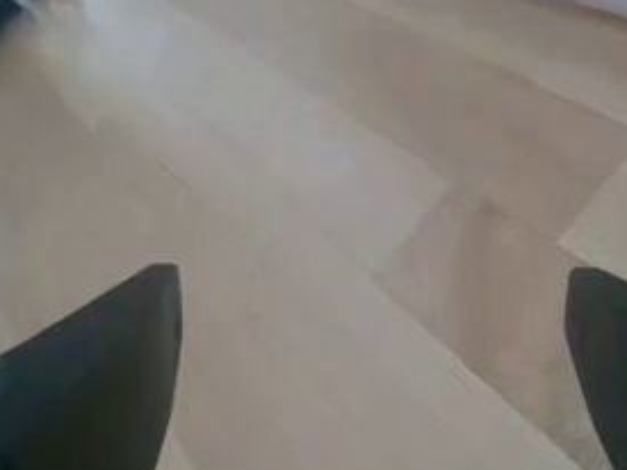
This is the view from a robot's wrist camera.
Determine whether point [39, 181] or point [434, 28] is closer to the camera.
Point [434, 28]
Camera-to-point [7, 393] range in centimetres?
7 cm
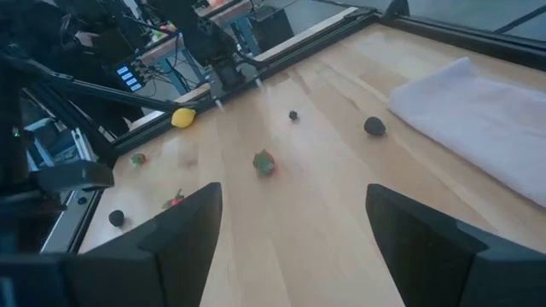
Determine whether point [250, 262] or point [281, 145] is closer to the camera.
Point [250, 262]
Camera-to-point [188, 159] range in centimetres?
54 cm
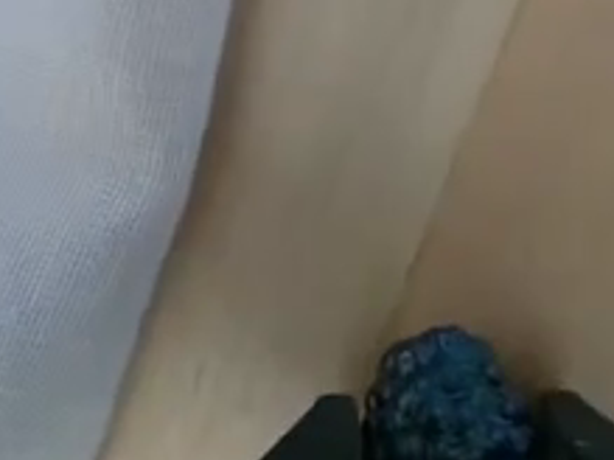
Camera-to-point [51, 71] range in centimetres?
10 cm
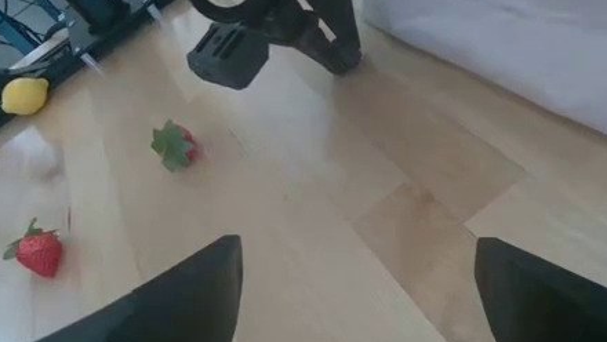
Camera-to-point [297, 73] range in centimetres?
40 cm
